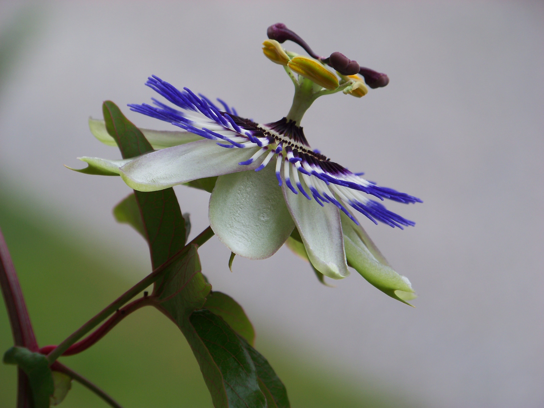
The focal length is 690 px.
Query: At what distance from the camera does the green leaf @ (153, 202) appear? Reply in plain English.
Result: Around 12.4 cm.
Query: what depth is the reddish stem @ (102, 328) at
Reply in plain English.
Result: 12.3 cm.
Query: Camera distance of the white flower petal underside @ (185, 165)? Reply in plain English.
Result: Roughly 11.2 cm.
